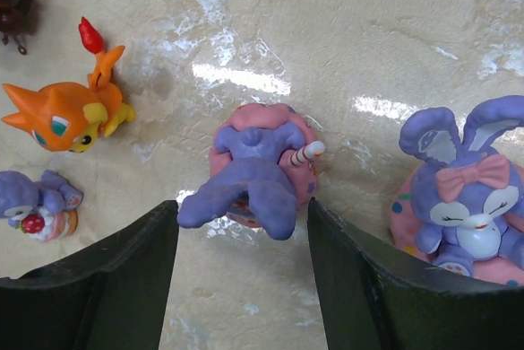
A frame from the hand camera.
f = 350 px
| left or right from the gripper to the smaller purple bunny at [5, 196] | left |
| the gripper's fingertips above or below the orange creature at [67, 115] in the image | below |
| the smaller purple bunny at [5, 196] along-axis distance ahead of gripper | 3.4cm |
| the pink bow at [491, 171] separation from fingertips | 9.0cm |
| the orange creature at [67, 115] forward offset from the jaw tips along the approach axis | 5.2cm |
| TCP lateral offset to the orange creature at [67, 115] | 8.9cm left |
